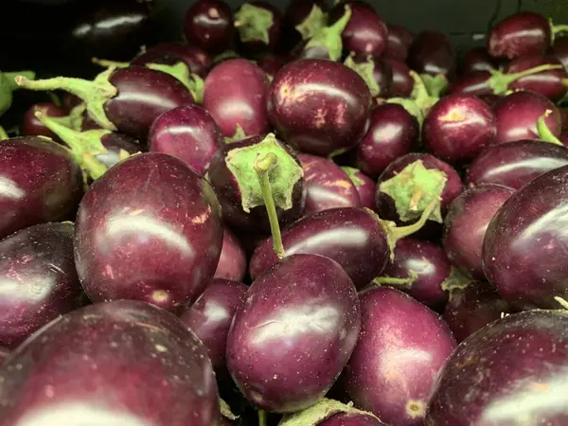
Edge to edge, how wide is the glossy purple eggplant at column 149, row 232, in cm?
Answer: approx. 6.1 cm
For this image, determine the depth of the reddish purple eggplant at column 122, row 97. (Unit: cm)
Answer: approx. 49.6 cm
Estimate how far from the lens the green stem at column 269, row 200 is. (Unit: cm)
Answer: approx. 36.9 cm
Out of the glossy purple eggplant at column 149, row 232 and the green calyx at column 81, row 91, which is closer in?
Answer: the glossy purple eggplant
